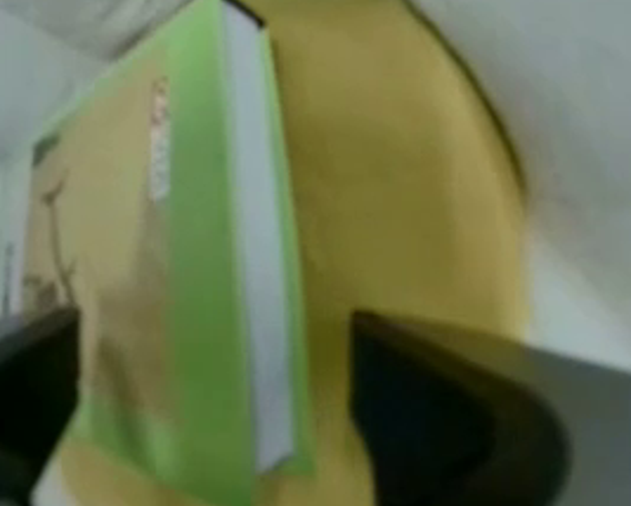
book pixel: (171, 256)
